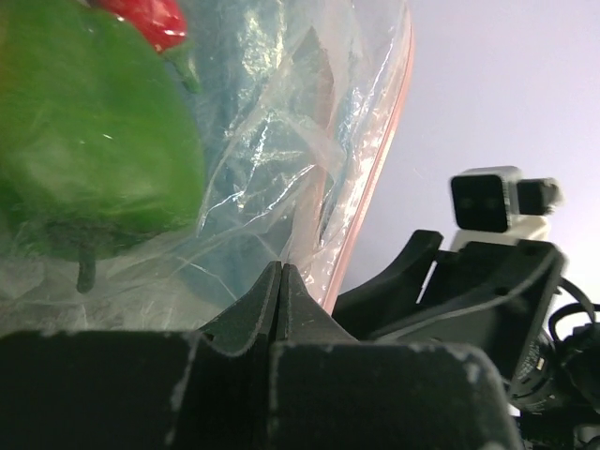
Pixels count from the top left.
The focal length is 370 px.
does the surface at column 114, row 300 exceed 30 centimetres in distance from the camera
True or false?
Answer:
False.
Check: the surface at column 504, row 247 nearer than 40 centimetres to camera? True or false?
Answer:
True.
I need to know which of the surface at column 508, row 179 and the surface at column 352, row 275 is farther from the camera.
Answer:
The surface at column 352, row 275.
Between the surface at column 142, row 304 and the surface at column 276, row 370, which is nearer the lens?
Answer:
The surface at column 276, row 370.
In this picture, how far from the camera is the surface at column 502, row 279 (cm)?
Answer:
18.5 centimetres.
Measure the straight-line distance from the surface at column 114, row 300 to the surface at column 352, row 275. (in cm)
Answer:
54.8 centimetres.
